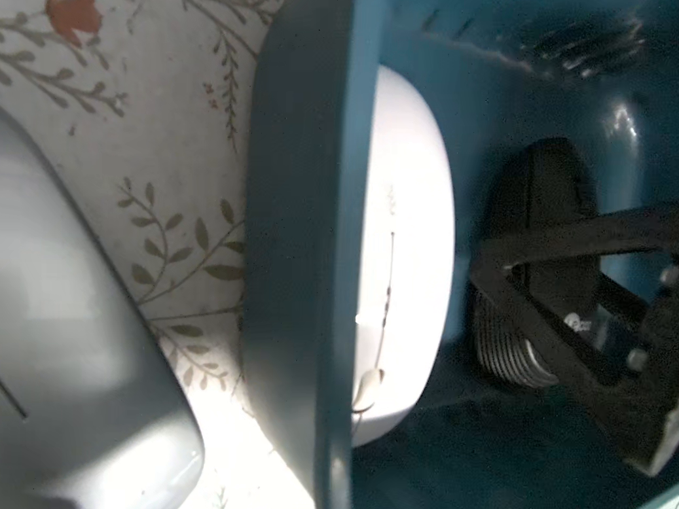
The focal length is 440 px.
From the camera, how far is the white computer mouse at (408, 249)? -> 117 millimetres
